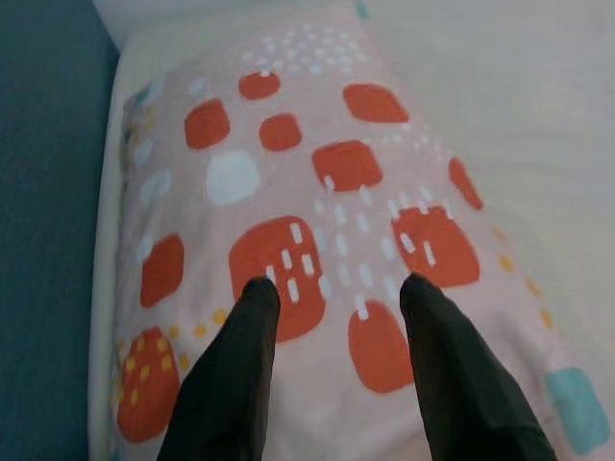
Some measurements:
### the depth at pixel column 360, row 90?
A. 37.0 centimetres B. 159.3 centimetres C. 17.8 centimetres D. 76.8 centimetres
A.

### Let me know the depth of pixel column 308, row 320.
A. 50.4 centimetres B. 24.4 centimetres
B.

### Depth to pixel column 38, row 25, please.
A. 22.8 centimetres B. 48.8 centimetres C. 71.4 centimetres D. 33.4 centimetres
B.

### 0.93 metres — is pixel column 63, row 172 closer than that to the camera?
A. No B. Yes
B.

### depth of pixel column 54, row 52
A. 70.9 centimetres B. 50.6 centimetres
B.

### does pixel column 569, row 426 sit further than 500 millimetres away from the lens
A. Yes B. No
B.

